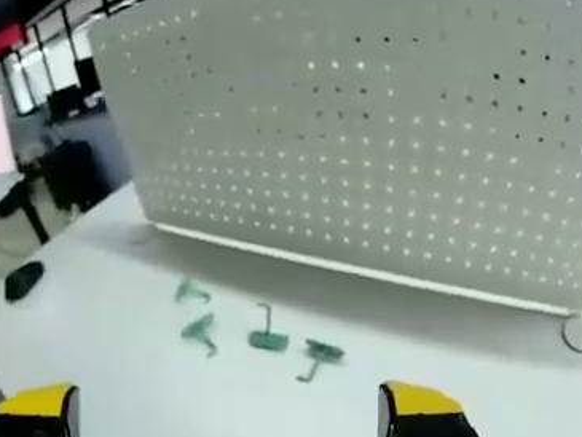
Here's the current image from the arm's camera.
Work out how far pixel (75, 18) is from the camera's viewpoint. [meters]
I'd estimate 3.692 meters.
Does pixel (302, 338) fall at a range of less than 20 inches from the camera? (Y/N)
Y.
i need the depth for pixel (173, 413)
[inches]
Its depth is about 10.9 inches.
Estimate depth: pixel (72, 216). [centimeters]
241.9 centimeters from the camera.
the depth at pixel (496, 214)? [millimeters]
Somewhere near 307 millimeters.
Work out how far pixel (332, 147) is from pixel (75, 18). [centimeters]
roughly 549.8 centimeters
